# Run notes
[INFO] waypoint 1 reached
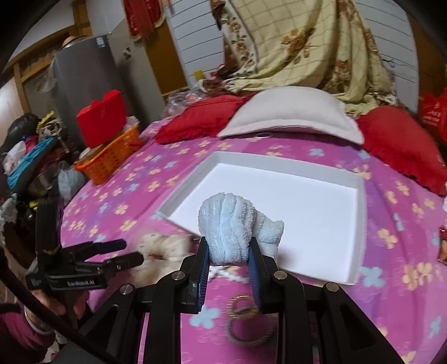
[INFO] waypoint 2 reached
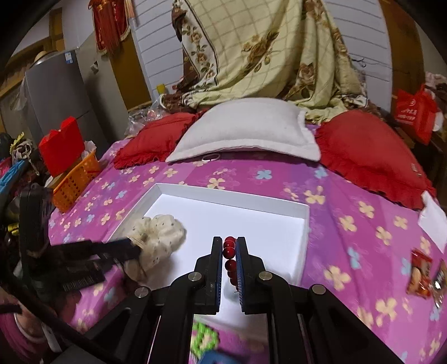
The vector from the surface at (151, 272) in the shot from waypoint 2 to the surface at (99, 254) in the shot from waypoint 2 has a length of 10.6 centimeters.
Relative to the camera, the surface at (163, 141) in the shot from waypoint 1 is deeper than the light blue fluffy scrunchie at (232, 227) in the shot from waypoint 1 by 52.8 centimeters.
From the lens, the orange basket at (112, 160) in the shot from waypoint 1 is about 55.7 centimeters away.
